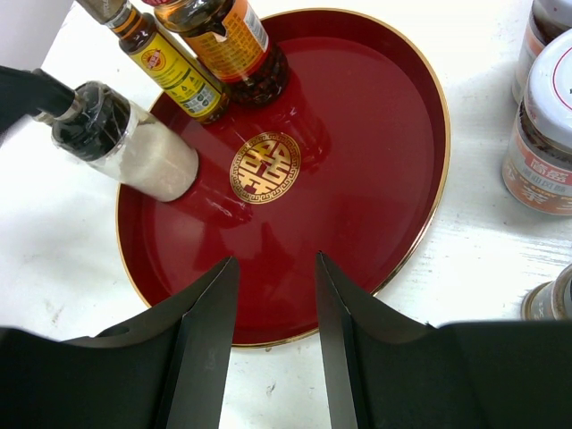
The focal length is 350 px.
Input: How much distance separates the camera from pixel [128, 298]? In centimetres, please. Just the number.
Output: 33.3
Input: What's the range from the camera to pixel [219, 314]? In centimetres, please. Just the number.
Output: 10.6
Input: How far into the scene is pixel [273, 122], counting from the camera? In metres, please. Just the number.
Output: 0.323
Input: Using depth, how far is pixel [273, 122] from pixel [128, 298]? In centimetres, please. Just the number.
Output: 21.6
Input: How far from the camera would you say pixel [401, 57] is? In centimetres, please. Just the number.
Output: 27.8
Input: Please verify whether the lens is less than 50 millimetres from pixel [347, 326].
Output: nope
